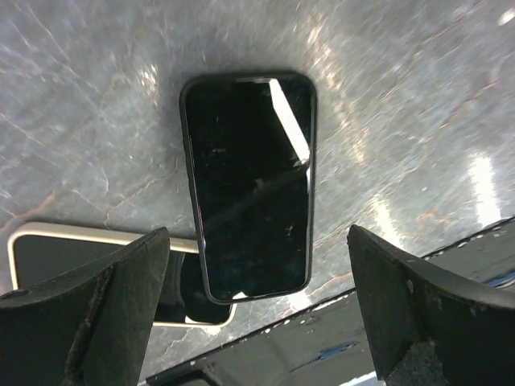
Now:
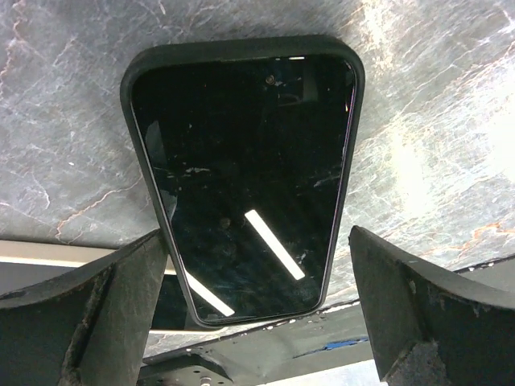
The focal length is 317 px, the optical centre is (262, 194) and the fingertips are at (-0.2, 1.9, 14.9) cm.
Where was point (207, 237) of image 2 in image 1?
[222, 208]
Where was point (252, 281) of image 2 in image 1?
[253, 253]
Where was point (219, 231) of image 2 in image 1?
[230, 201]
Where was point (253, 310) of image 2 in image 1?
[254, 285]
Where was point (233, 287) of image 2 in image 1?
[239, 258]
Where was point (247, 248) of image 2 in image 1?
[250, 217]
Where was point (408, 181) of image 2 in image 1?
[359, 172]
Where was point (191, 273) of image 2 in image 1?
[209, 244]
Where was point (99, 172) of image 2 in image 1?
[148, 164]
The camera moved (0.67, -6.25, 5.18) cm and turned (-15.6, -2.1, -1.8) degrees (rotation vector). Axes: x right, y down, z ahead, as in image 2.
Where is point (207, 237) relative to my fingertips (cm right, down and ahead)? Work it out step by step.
Same point in image 1: (222, 208)
Lens distortion: small
Corrected for the turn = (222, 208) rotated by (15.6, 2.1, 1.8) degrees = (234, 119)
Parallax in y = 119 - 237 = -118 px
Pixels from centre = 119 - 194 = -75 px
Depth = (focal length · move down - pixels from centre · move ahead) / parallax = (317 · (-6.25) - (-75) · 5.18) / (-118) = (-1981.25 - (-388.5)) / (-118) = -1592.75 / (-118) = 13.5 cm
Right of the camera = (x - centre x) · depth / focal length = (207 - 262) · 13.5 / 317 = -2.3 cm
Down from the camera = (y - centre y) · depth / focal length = (237 - 194) · 13.5 / 317 = 1.8 cm
Offset = (right, down, depth) - fingertips = (-2.3, 1.8, 13.5) - (-0.2, 1.9, 14.9) = (-2.1, -0.1, -1.4) cm
Between the fingers? maybe
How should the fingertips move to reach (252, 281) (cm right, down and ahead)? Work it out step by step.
Same point in image 1: (253, 253)
Lens distortion: small
Corrected for the turn = (253, 253) rotated by (15.6, 2.1, 1.8) degrees = (264, 166)
Parallax in y = 166 - 281 = -115 px
Pixels from centre = 166 - 194 = -28 px
Depth = (focal length · move down - pixels from centre · move ahead) / parallax = (317 · (-6.25) - (-28) · 5.18) / (-115) = (-1981.25 - (-145.04)) / (-115) = -1836.21 / (-115) = 16.0 cm
Right of the camera = (x - centre x) · depth / focal length = (252 - 262) · 16.0 / 317 = -0.5 cm
Down from the camera = (y - centre y) · depth / focal length = (281 - 194) · 16.0 / 317 = 4.4 cm
Offset = (right, down, depth) - fingertips = (-0.5, 4.4, 16.0) - (-0.2, 1.9, 14.9) = (-0.3, 2.5, 1.1) cm
Between the fingers? no
